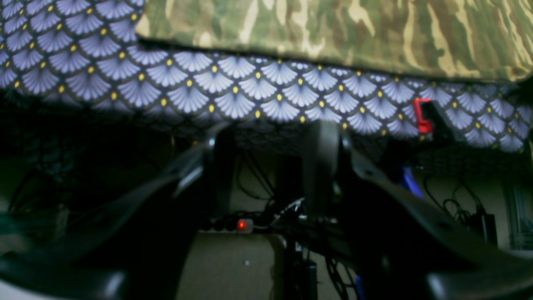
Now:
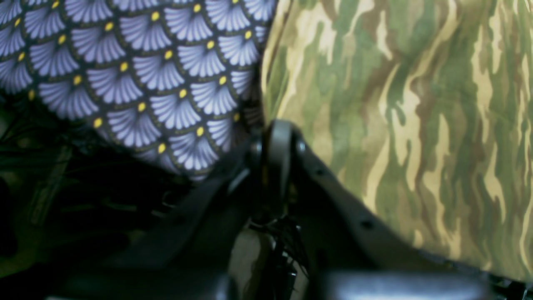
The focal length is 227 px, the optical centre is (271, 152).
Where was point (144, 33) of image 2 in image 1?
[82, 23]
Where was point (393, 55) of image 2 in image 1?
out of view
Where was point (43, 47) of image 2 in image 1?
out of view
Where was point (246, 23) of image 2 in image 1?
out of view
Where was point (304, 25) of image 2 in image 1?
out of view
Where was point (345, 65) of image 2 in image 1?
out of view
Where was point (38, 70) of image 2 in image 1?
out of view
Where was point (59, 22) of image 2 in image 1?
out of view
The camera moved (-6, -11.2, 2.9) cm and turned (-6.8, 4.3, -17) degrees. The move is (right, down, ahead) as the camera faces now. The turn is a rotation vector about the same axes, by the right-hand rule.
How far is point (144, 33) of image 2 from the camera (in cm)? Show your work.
Match in image 1: (82, 23)
Lens distortion: small
With the camera's turn undone = (82, 23) rotated by (6.8, -4.3, 17) degrees = (90, -89)
Disparity in y = -89 - 33 = -122 px
Pixels from centre = -89 - 152 = -241 px
Depth = (focal length × move down - pixels from centre × move ahead) / disparity = (227 × (-11.2) - (-241) × 2.9) / (-122) = (-2542.4 - (-698.9)) / (-122) = -1843.5 / (-122) = 15.1 cm
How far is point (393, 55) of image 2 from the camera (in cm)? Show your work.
Match in image 1: out of view, so can't triangulate
Depth ≈ 16.8 cm
